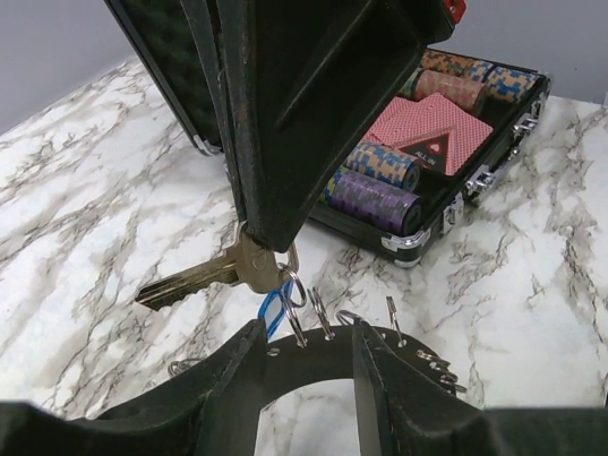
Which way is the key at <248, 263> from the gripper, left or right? left
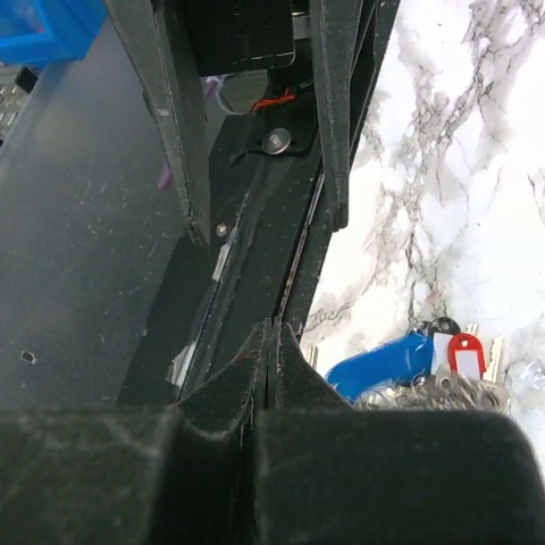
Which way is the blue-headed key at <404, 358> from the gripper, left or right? right
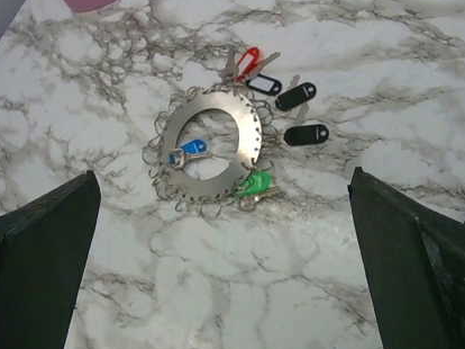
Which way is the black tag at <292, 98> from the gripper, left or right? right
